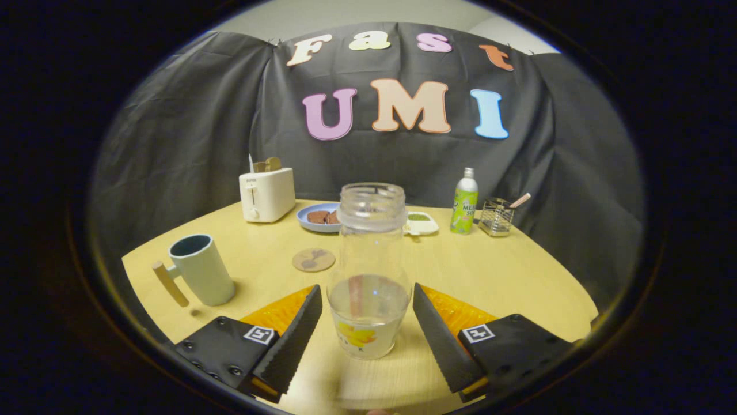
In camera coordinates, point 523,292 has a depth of 0.22 m.
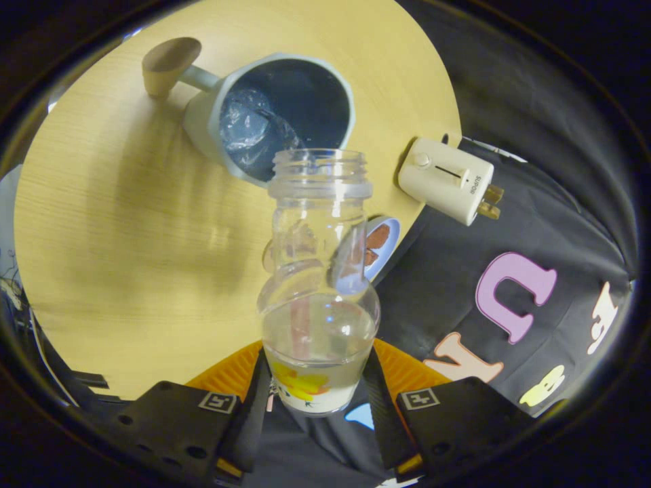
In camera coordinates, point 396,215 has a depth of 0.51 m.
